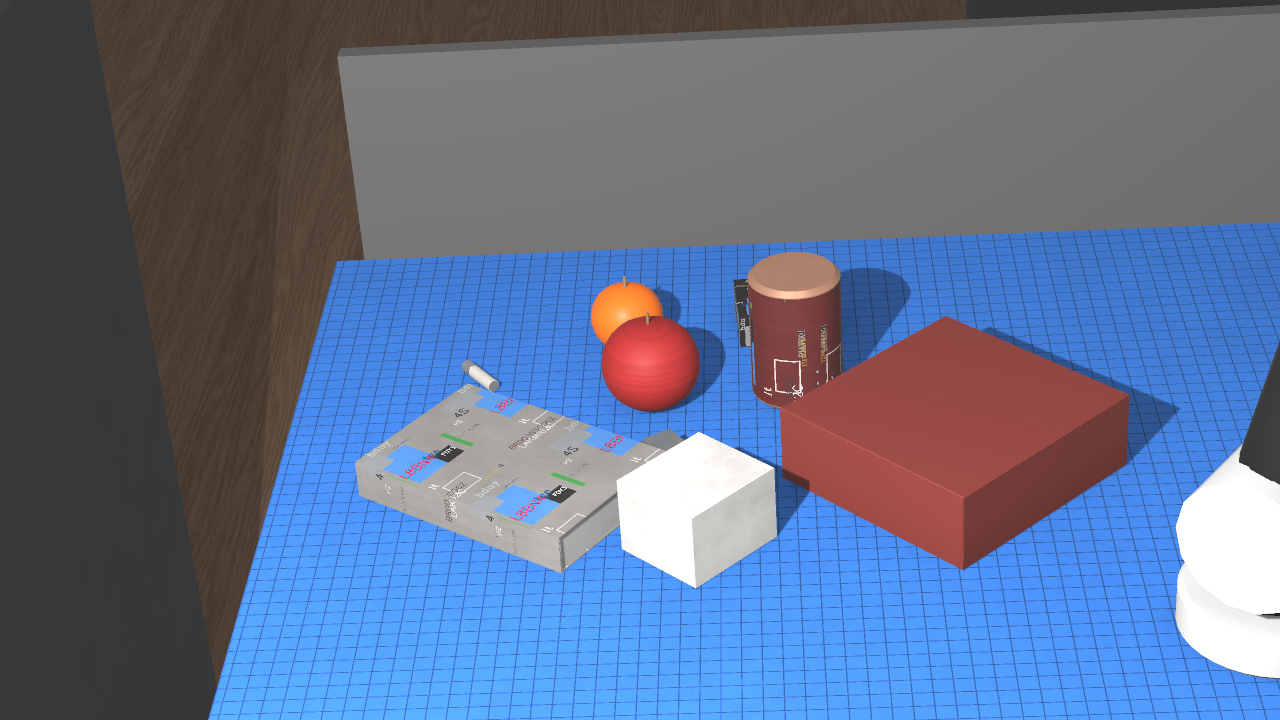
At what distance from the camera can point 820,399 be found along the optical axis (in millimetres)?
1904

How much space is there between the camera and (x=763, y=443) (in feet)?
6.477

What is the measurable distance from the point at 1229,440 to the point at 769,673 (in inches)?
17.83

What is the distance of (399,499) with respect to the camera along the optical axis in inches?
75.44

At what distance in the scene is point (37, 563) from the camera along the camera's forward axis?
1.961 metres

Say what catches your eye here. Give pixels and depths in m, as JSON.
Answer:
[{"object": "box", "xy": [954, 439], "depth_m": 1.844}, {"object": "can", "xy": [794, 325], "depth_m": 1.968}]

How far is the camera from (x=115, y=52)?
448.8 cm

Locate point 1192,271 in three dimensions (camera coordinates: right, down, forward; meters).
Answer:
(0.479, -0.077, 2.171)

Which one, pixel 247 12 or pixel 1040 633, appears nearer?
pixel 1040 633

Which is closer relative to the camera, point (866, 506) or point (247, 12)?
point (866, 506)

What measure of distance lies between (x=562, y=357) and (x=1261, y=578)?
0.677 meters

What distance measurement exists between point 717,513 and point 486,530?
7.28 inches

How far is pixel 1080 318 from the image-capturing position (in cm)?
211.3

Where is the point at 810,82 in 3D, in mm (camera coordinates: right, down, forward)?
(163, -265, 2393)

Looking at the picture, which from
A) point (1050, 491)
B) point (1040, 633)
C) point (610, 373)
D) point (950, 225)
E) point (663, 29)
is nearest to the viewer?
point (1040, 633)

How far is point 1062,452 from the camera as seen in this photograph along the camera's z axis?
1.847 meters

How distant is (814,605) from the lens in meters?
1.785

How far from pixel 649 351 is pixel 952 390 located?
0.245 m
